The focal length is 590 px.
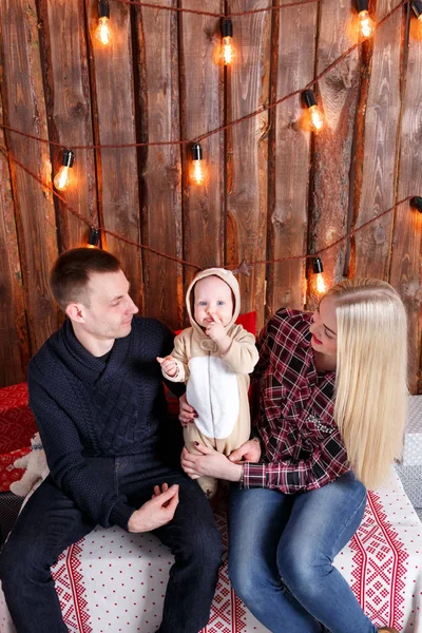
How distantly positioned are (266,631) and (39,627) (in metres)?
0.69

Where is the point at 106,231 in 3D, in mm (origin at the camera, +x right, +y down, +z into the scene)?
(-481, -389, 2717)

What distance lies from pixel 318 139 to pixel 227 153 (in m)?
0.41

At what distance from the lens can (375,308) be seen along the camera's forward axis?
1767 mm

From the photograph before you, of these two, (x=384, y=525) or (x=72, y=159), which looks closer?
(x=384, y=525)

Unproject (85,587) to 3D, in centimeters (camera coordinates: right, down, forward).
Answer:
(-39, 85, 187)

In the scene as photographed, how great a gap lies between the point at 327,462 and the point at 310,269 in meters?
1.17

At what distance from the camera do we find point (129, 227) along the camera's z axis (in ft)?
8.96

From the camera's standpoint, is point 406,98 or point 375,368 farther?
point 406,98

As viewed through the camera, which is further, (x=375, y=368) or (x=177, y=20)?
(x=177, y=20)

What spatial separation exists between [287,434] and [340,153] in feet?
4.51

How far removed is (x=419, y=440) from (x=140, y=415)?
3.99 ft

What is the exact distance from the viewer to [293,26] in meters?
2.51

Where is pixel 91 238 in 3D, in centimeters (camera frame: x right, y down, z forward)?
(-54, -35, 268)

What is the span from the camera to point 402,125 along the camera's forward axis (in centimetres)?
266

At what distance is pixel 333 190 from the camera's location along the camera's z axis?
274cm

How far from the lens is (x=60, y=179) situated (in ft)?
8.34

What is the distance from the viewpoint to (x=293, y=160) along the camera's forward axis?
8.82 ft

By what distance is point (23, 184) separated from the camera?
2658 millimetres

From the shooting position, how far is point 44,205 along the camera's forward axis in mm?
2697

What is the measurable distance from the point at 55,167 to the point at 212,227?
0.75 metres
